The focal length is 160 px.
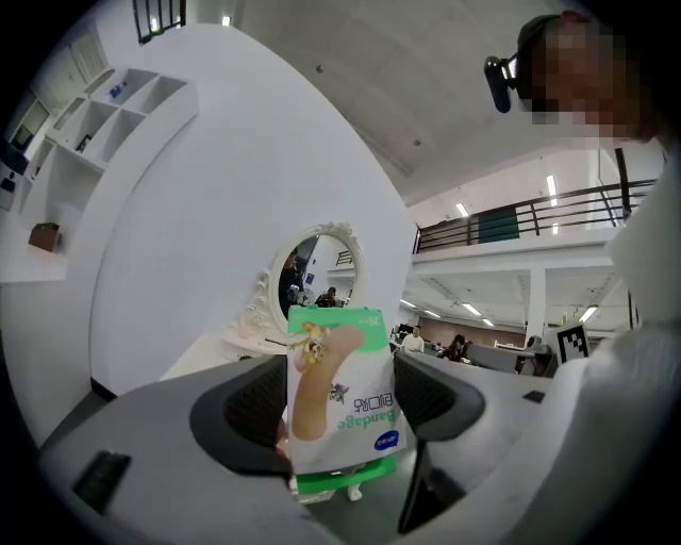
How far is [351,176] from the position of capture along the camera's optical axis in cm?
104.2

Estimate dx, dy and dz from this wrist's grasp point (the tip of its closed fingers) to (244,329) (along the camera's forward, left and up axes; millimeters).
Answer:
(566, 476, -221)

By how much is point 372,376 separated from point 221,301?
818 mm

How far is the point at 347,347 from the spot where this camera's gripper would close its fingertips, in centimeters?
0.5

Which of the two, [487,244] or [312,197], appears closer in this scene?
[312,197]

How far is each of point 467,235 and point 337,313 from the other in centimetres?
389.5

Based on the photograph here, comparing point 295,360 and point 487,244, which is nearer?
point 295,360

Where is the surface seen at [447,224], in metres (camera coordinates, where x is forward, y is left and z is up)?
(3.481, -2.627, 1.207)

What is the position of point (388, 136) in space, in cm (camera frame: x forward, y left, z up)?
(374.5, -137.0, 396.1)

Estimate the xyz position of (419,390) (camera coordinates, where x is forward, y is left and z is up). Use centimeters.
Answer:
(7.7, -4.6, -7.0)

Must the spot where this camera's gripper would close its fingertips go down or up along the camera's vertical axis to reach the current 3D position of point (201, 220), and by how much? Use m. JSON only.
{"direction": "up", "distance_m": 0.307}

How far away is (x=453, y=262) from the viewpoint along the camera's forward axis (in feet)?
9.496

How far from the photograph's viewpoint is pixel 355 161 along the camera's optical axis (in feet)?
3.527

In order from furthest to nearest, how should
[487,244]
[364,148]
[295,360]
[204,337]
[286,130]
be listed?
1. [487,244]
2. [364,148]
3. [286,130]
4. [204,337]
5. [295,360]

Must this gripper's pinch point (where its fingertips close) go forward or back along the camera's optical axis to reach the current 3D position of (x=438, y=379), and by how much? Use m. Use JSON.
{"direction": "back", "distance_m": 0.044}

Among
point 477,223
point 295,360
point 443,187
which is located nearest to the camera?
point 295,360

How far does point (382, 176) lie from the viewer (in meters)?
1.206

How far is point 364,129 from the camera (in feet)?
12.536

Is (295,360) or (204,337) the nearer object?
(295,360)

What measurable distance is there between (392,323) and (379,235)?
26.26 inches

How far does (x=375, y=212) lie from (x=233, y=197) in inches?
36.05

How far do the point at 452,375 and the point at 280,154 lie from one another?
45.36 inches

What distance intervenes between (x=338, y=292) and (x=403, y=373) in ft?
2.902

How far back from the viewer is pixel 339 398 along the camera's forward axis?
95 mm

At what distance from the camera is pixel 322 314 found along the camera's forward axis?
115 mm

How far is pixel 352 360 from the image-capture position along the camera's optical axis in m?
0.104

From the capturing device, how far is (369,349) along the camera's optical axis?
10.8cm
